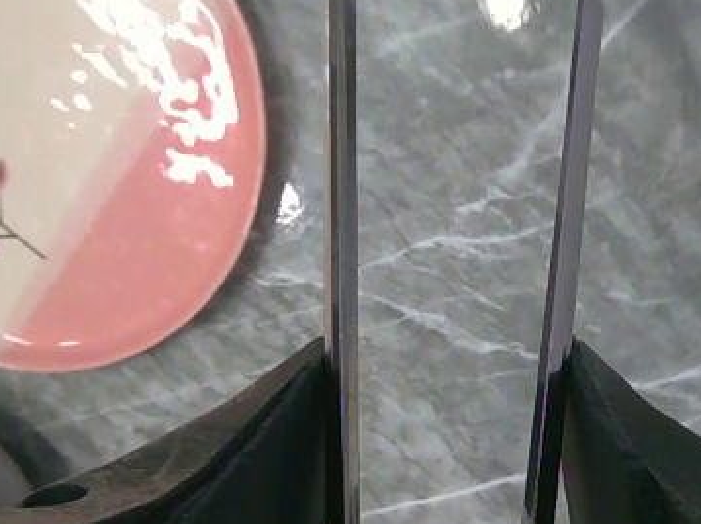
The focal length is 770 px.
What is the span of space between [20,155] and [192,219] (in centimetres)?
7.8

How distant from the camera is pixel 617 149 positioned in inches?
11.12

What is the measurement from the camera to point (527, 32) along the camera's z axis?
0.930ft

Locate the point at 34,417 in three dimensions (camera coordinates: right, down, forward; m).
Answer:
(-0.141, 0.070, 0.373)

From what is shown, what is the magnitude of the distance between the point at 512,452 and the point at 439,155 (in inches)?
5.00

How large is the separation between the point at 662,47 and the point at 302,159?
14.6 centimetres

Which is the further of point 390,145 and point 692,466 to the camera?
point 390,145

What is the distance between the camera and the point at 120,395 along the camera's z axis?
1.179ft

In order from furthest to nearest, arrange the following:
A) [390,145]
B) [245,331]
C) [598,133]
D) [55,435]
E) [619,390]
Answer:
1. [55,435]
2. [245,331]
3. [390,145]
4. [598,133]
5. [619,390]

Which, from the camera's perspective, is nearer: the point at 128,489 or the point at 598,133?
the point at 128,489

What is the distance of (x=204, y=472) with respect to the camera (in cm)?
8.7

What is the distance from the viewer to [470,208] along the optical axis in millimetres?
302

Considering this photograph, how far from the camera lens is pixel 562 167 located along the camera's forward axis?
0.291 m

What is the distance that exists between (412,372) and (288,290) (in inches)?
2.42

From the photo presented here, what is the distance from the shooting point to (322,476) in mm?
132

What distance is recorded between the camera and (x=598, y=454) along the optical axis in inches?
3.71

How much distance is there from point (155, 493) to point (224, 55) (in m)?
0.251

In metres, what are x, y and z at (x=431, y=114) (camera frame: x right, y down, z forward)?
(0.032, -0.058, 0.299)

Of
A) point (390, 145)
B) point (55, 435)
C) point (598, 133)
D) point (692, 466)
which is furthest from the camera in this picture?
point (55, 435)

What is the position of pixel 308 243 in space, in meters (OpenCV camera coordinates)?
(-0.016, -0.008, 0.322)

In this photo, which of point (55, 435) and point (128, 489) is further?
point (55, 435)

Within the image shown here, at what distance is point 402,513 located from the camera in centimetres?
33.5

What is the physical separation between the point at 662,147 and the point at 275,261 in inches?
6.37
